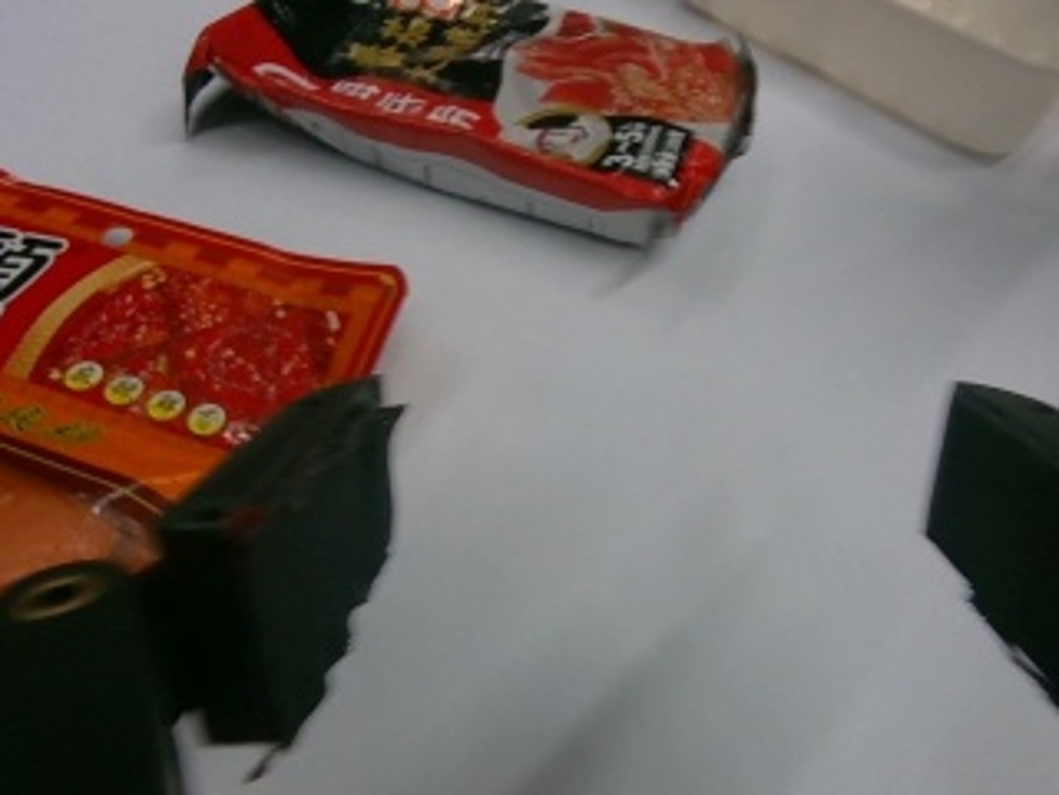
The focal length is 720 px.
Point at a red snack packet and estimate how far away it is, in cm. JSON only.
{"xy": [557, 114], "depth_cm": 26.0}
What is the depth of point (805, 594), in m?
0.184
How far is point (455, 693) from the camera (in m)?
0.154
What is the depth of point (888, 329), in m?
0.259
